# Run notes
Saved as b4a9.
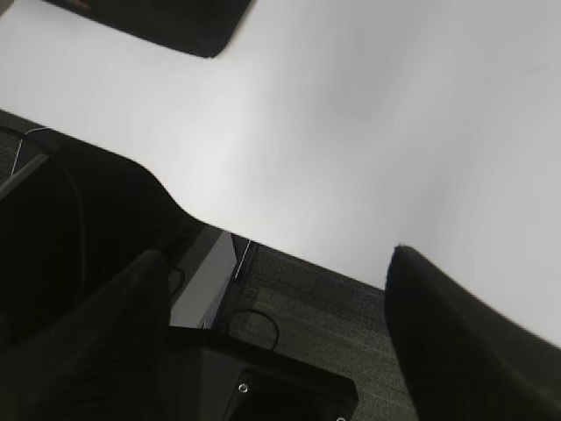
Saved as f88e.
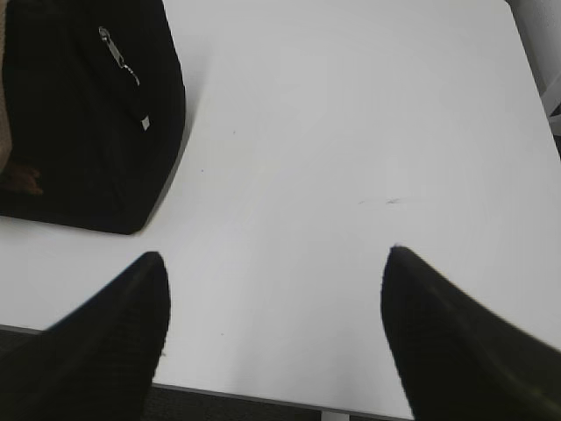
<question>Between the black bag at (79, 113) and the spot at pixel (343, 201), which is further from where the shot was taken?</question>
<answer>The spot at pixel (343, 201)</answer>
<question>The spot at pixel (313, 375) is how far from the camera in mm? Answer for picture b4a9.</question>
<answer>311 millimeters</answer>
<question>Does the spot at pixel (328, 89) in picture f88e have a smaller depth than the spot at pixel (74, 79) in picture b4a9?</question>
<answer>Nope</answer>
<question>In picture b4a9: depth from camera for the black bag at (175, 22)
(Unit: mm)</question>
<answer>265 millimeters</answer>
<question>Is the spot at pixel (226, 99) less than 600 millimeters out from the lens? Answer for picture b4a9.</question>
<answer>Yep</answer>
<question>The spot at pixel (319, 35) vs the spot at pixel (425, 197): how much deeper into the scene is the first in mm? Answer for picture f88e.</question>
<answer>132 millimeters</answer>
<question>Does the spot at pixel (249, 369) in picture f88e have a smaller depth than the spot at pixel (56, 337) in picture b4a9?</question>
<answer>Nope</answer>
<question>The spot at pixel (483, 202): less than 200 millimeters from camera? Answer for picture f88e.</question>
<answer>Nope</answer>
